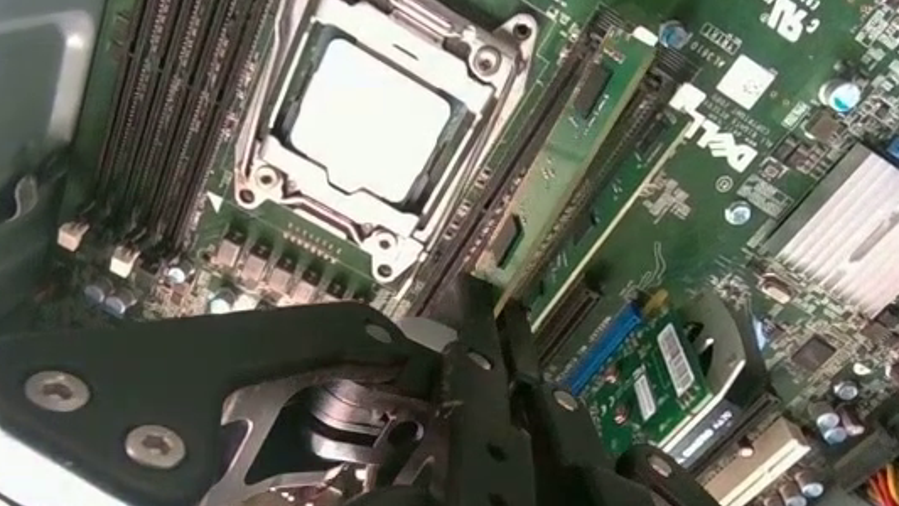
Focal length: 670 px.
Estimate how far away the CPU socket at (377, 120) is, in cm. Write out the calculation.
Physical size ≈ 7.8 cm
Edge pixels: (260, 78), (485, 159)
Size in the image = √((485 − 260)² + (159 − 78)²) = 239 px
Distance = focal length × physical size / size in the image = 670 × 7.8 / 239 = 21.9 cm
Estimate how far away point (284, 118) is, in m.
0.221
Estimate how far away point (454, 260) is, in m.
0.241
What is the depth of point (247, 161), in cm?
22.9
